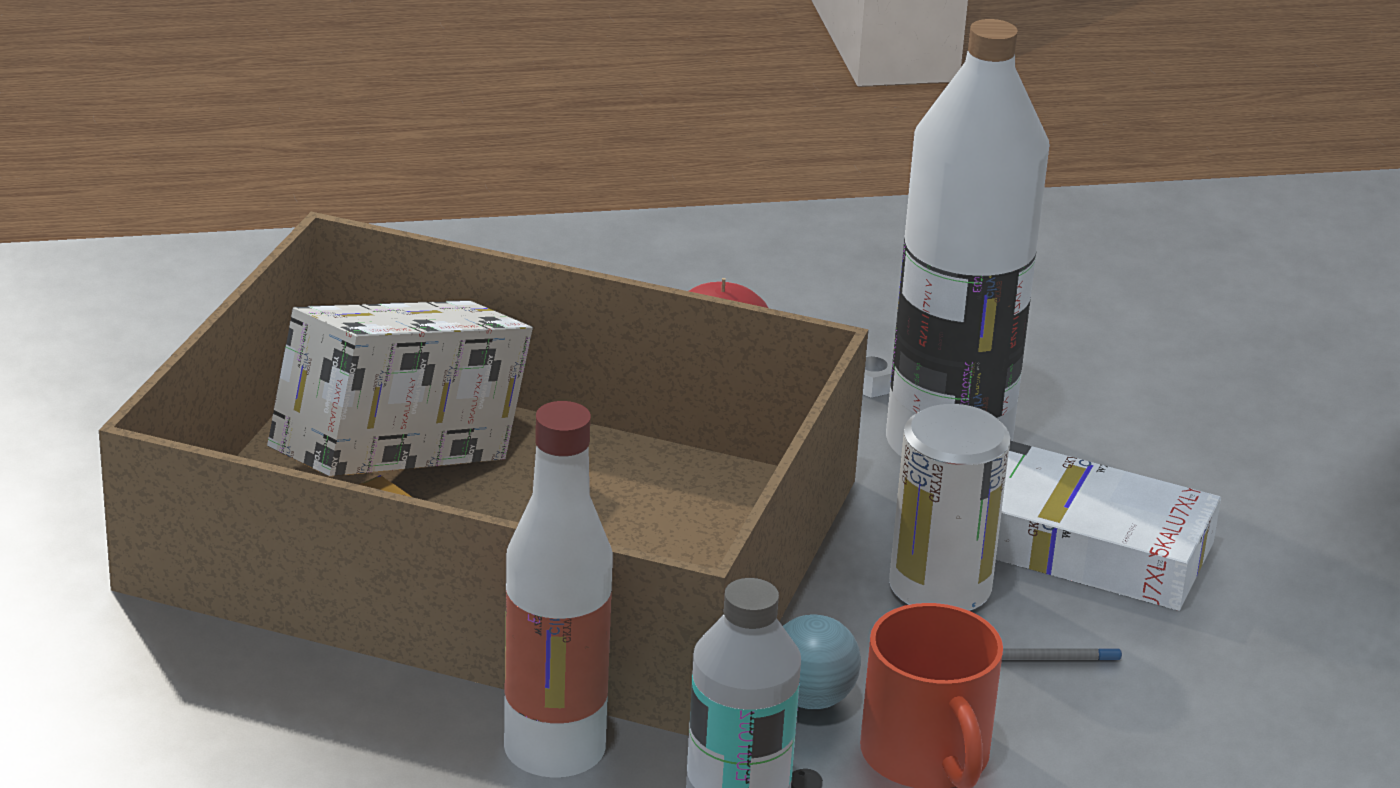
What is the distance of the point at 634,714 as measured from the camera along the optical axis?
1742 mm

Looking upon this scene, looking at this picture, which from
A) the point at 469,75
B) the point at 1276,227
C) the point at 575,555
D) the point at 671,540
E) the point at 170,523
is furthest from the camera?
the point at 469,75

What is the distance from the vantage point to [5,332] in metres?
2.09

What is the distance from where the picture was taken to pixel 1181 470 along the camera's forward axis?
200.5 cm

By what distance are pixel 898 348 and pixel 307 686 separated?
476 mm

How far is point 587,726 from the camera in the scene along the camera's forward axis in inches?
66.43

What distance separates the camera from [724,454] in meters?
1.99

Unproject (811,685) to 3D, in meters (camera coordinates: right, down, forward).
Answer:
(0.066, 0.173, 1.731)

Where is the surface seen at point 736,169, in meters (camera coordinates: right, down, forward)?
(0.054, -0.331, 4.298)

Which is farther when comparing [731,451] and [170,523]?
[731,451]

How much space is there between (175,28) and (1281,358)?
2.83 metres

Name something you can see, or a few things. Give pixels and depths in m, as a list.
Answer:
- ball (824, 660): 1.729 m

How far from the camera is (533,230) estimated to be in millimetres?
2249

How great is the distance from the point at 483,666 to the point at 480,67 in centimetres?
287.2

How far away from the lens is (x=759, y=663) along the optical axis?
161.8 cm

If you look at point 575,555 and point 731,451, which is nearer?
point 575,555

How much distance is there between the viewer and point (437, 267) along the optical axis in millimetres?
1991

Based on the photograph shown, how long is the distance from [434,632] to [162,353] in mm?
419
